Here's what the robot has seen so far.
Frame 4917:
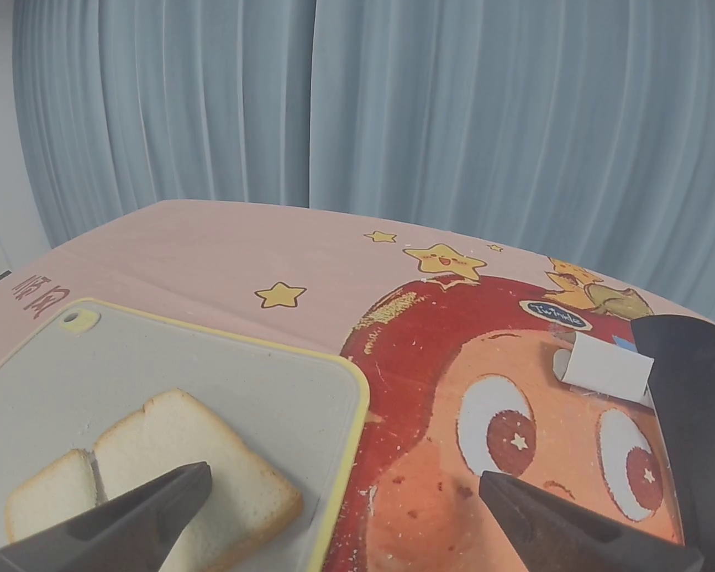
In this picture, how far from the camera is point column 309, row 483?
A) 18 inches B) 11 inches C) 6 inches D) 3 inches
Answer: D
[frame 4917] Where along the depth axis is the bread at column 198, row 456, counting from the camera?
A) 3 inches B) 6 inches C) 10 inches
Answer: A
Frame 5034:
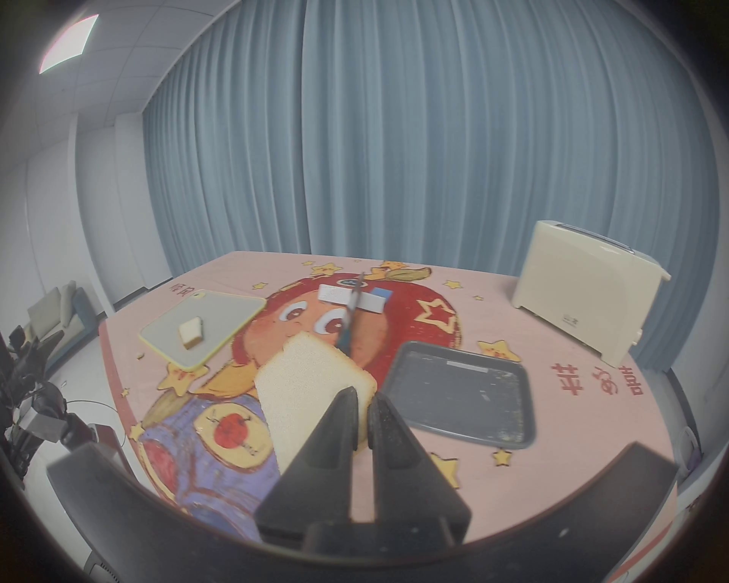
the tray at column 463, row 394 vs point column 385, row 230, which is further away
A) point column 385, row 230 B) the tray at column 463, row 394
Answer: A
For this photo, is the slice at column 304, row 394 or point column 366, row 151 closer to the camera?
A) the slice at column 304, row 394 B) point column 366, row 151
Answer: A
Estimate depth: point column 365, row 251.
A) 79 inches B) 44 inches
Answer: B
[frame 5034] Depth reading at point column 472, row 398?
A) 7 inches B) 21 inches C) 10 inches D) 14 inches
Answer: A
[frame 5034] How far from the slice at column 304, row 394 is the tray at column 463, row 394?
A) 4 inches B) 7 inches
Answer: B
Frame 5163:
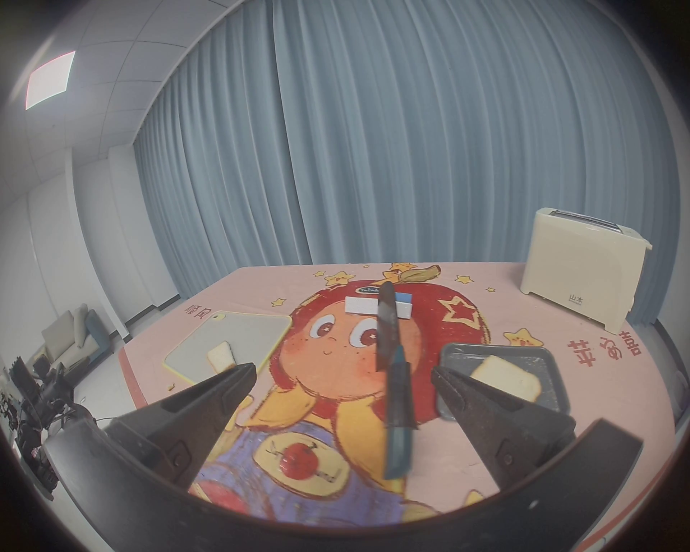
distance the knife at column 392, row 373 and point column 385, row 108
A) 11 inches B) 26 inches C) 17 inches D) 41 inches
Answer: D
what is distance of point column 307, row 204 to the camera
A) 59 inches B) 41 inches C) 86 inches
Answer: B
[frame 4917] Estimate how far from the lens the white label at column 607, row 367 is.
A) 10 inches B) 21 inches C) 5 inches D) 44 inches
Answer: C
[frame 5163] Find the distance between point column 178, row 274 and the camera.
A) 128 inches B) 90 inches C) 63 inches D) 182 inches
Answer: B
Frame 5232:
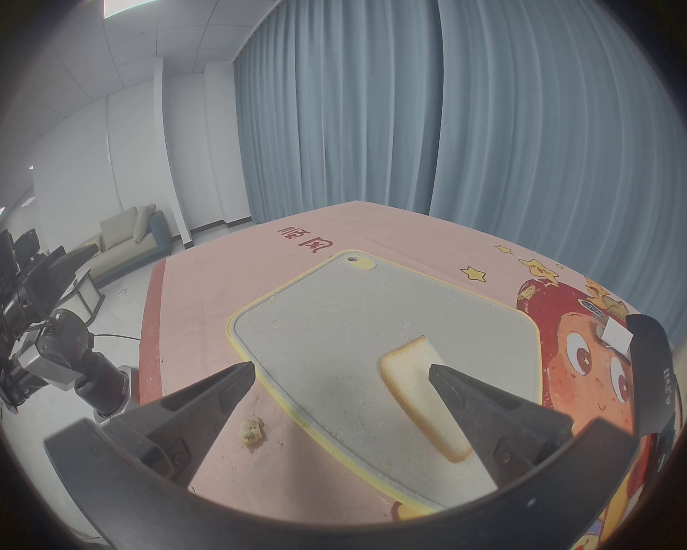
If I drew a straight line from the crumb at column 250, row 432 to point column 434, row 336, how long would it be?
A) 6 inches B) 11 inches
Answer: A
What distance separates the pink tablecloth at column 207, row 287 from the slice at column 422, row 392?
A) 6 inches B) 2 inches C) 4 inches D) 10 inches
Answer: D
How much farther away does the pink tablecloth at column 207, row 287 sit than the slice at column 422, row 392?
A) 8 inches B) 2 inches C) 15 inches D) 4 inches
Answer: D
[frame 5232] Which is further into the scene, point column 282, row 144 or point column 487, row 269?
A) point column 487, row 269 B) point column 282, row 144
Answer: B
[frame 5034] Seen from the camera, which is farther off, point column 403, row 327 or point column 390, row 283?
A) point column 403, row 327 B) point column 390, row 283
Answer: B
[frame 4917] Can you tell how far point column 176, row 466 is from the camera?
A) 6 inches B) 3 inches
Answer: B
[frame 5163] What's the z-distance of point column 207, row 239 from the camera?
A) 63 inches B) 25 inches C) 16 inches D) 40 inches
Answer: A
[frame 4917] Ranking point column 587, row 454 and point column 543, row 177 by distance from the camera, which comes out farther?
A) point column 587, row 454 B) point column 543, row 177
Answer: B
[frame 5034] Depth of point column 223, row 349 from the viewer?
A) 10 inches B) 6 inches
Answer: A
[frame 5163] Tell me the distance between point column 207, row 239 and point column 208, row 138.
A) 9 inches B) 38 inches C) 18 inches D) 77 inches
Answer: B
